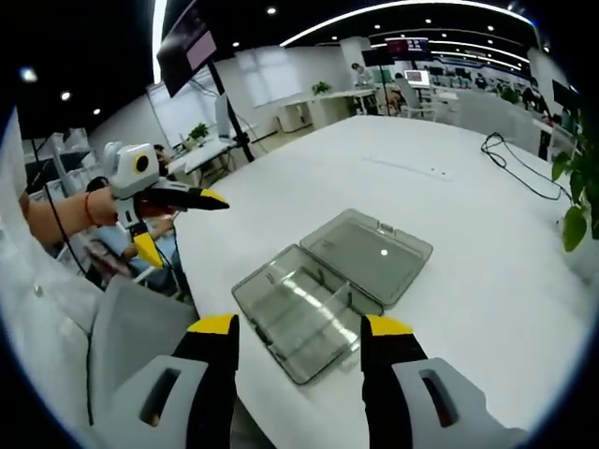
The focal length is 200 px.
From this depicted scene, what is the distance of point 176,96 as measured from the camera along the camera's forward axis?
10.814ft

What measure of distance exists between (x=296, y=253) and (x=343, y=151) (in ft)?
1.62

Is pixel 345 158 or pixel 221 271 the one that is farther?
pixel 345 158

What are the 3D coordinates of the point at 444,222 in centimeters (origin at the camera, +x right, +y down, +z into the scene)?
(25.4, -1.3, 28.3)

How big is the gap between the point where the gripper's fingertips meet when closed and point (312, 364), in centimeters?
11.0

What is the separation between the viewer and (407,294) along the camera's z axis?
0.721 ft

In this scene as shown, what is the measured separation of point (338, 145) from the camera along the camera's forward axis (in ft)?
2.28

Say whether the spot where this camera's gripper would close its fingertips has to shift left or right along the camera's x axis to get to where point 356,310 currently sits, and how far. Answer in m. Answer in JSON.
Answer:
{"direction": "right", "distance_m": 0.065}

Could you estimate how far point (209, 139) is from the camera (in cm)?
260.4

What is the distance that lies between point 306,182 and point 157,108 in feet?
16.98

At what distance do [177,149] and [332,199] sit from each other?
395.8 cm

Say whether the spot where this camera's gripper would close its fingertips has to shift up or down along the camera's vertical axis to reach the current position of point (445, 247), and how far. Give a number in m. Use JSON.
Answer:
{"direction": "up", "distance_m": 0.034}

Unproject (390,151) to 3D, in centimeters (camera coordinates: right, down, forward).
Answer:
(28.8, -24.9, 54.8)

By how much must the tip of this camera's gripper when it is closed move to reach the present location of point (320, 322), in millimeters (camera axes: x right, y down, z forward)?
(21, 50, 94)

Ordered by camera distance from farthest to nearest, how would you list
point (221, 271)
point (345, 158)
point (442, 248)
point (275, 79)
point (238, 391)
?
point (275, 79), point (345, 158), point (221, 271), point (442, 248), point (238, 391)

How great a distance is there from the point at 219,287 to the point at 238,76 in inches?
214.86

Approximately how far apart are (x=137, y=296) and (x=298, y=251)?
0.26m

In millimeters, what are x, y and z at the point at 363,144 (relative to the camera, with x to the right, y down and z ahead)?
(230, -309, 648)

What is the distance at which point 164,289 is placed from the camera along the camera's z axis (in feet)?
2.75

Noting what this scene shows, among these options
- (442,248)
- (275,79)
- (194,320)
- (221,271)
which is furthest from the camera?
(275,79)

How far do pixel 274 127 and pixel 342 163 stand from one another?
4.98 m

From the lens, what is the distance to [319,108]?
11.024ft

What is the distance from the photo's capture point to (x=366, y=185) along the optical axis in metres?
0.43

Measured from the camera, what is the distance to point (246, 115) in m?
4.31

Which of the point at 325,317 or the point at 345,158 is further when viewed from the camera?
the point at 345,158

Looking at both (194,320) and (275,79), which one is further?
(275,79)

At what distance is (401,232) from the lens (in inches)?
10.27
